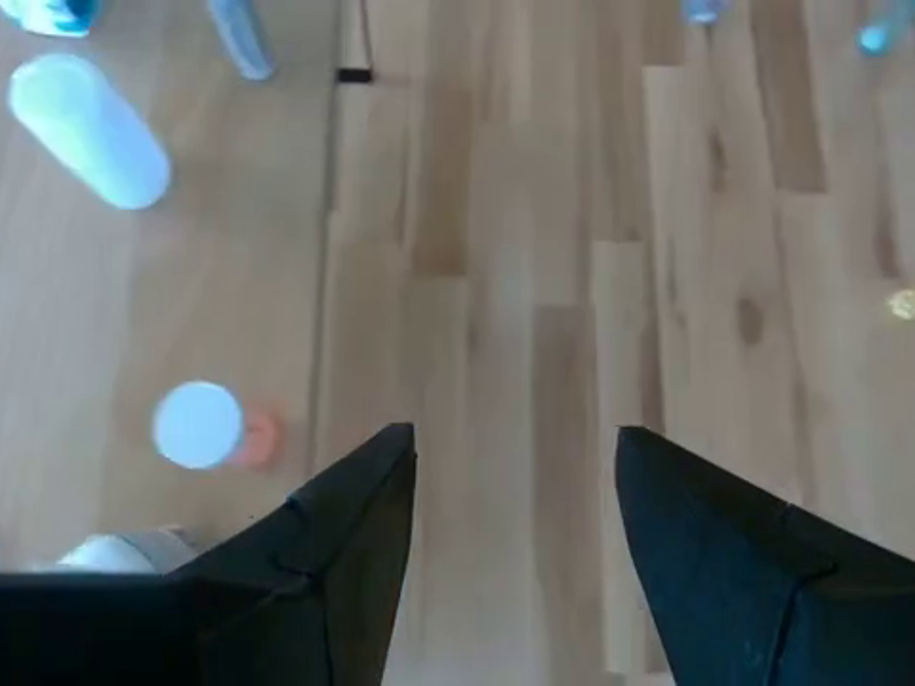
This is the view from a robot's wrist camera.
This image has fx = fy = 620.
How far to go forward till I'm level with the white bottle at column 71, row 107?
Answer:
Around 13 cm.
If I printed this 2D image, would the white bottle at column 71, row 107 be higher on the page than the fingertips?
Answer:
Yes.
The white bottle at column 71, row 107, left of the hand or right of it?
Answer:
Left.
